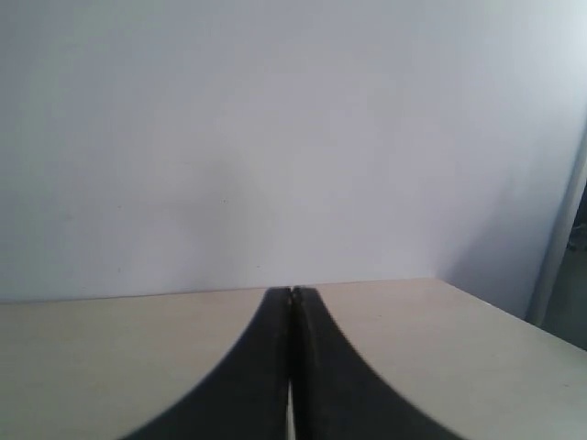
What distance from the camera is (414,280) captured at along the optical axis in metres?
1.082

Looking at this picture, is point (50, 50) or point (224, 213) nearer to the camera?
point (50, 50)

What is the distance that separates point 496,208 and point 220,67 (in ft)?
2.856

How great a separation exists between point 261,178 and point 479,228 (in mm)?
695

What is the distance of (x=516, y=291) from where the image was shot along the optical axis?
55.13 inches

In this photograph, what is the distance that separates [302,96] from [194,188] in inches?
9.53

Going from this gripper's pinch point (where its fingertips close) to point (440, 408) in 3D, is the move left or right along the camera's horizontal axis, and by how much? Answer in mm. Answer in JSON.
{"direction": "right", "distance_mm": 185}

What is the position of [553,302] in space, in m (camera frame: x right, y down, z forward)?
(0.913, 0.360, 1.590)

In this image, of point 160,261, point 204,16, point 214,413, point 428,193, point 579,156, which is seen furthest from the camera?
point 579,156

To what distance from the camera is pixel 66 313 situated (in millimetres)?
626

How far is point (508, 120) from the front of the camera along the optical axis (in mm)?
1113

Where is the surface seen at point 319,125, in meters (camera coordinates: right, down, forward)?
(0.051, -0.135, 0.816)

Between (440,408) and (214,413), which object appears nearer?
(214,413)

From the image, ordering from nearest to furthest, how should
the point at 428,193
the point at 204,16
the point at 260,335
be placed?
the point at 260,335 → the point at 204,16 → the point at 428,193

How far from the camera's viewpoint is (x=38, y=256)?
24.40 inches

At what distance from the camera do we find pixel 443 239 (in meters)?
1.127

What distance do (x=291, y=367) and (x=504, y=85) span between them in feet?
3.674

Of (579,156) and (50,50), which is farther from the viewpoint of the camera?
(579,156)

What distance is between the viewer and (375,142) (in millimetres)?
903

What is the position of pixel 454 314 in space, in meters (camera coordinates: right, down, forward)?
(0.326, 0.231, 0.909)

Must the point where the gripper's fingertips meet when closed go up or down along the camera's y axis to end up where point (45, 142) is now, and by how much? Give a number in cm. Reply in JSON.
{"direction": "up", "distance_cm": 10.5}

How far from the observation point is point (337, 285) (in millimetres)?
945

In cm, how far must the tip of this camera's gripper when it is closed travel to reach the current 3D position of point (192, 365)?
48.7

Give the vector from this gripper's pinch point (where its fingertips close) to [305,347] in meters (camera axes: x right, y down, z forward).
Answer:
(0.001, -0.003, -0.033)

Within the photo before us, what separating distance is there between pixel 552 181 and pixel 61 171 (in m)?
1.291

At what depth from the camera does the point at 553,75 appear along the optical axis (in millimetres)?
1151

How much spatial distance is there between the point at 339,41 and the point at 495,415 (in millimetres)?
611
